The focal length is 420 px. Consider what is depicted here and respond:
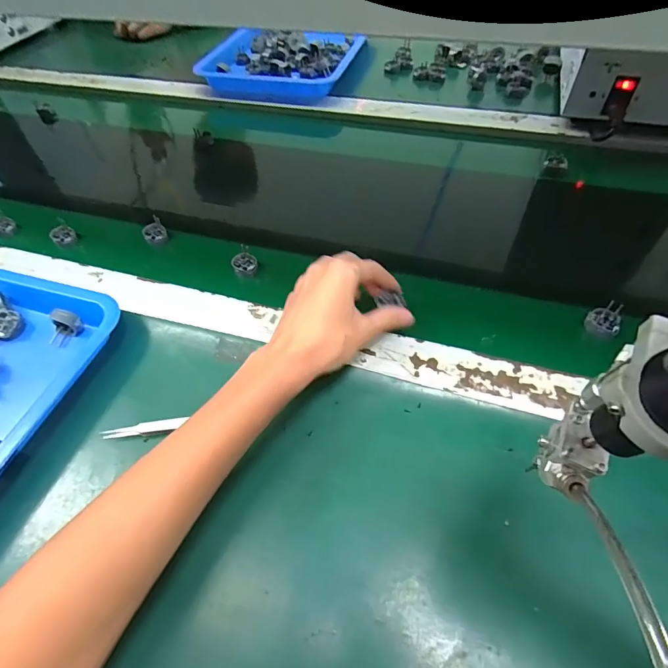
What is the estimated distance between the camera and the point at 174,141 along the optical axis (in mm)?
1217

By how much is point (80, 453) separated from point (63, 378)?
0.07 m

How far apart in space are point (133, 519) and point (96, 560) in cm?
2.6

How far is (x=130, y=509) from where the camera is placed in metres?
0.24

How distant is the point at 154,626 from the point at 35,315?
1.079 feet

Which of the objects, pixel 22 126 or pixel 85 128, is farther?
pixel 85 128

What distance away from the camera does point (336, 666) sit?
0.25m

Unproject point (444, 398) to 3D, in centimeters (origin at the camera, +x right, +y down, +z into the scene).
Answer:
(9.3, 5.4, 35.2)

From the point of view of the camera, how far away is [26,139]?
1028 millimetres

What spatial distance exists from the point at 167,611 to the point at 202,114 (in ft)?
3.91

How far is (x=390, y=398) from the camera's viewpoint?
354 mm

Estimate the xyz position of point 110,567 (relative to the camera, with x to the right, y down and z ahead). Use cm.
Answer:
(-11.5, 12.0, 21.4)

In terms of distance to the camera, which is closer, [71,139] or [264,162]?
[71,139]

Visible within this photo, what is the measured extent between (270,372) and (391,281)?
0.491 ft

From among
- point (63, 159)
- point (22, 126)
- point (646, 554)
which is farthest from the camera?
point (63, 159)

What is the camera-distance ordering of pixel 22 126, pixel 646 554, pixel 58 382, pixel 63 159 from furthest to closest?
pixel 63 159 → pixel 22 126 → pixel 58 382 → pixel 646 554

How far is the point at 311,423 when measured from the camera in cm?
34.5

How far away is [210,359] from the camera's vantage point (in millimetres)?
391

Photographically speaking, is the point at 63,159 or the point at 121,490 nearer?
the point at 121,490

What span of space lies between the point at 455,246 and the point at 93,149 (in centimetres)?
110.8

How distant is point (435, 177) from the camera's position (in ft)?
3.85

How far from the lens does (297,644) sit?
0.26 meters

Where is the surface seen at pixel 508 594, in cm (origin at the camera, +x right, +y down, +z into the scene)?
(11.2, 16.8, 26.8)
